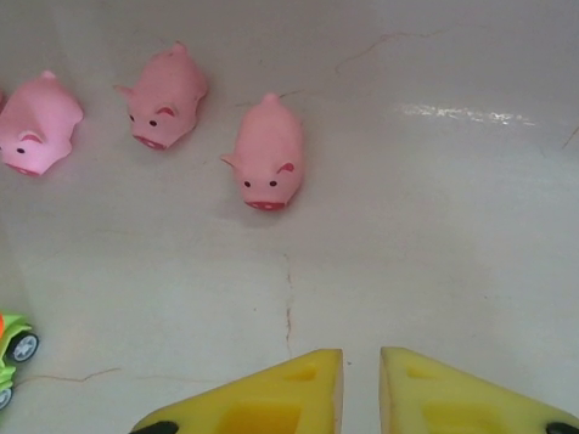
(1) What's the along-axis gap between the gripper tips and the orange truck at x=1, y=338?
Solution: 78 millimetres
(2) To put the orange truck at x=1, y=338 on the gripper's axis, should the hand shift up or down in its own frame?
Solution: down
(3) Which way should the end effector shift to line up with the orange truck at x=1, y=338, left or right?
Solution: left
